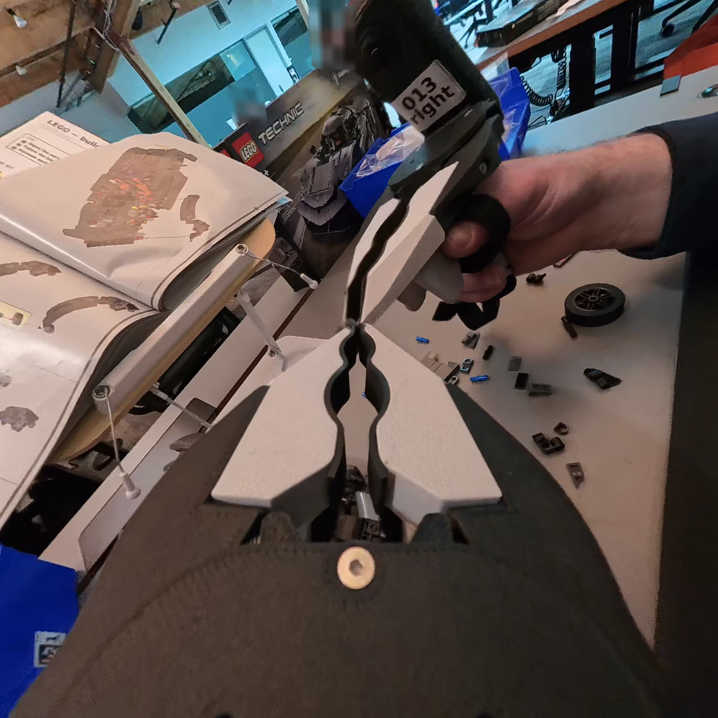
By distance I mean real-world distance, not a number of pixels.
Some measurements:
How far do you reckon pixel (x=607, y=456) is from pixel (x=77, y=98)?
Answer: Approx. 8.041 m.
how far apart pixel (x=698, y=674) and pixel (x=54, y=403)
Answer: Approx. 0.420 m.
Pixel (x=77, y=98): more than 3 m from the lens or not? Yes or no?
Answer: Yes.
